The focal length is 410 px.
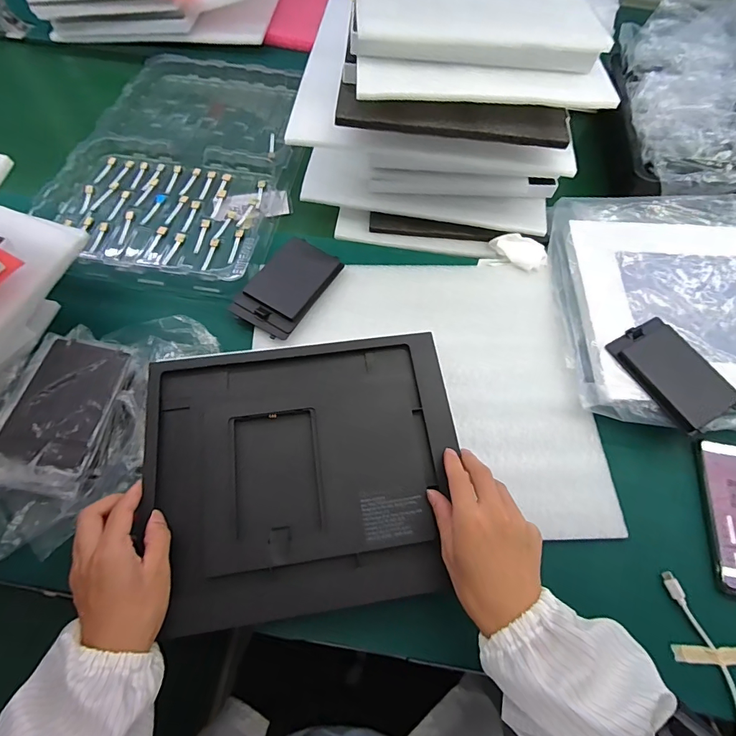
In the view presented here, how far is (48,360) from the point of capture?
0.42 metres

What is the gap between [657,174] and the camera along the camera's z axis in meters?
0.54

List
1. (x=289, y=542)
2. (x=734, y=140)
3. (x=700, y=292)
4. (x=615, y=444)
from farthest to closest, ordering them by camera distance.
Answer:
(x=734, y=140) > (x=700, y=292) > (x=615, y=444) > (x=289, y=542)

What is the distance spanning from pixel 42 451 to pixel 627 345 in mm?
592

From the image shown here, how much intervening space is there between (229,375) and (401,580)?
0.26m

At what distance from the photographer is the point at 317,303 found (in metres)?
0.49

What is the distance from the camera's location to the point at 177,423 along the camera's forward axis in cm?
40.2

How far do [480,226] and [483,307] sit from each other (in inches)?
5.00

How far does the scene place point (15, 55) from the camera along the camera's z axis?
766 mm

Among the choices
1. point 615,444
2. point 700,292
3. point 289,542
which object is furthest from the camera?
point 700,292

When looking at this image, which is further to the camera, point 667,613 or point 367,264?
point 367,264

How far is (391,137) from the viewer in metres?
0.51

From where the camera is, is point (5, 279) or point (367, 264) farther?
point (367, 264)

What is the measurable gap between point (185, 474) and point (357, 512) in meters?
0.16

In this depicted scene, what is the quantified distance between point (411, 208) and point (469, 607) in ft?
1.54

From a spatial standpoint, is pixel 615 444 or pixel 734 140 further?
pixel 734 140

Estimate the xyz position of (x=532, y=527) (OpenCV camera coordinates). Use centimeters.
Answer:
(13.1, 12.7, 32.9)

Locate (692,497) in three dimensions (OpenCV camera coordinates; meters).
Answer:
(0.338, 0.134, 0.429)

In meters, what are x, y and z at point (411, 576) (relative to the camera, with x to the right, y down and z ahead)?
(0.038, 0.184, 0.364)

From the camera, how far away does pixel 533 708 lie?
10.30 inches

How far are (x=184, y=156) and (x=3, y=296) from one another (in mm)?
356

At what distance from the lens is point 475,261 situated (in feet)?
1.80

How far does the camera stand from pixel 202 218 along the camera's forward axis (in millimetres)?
568
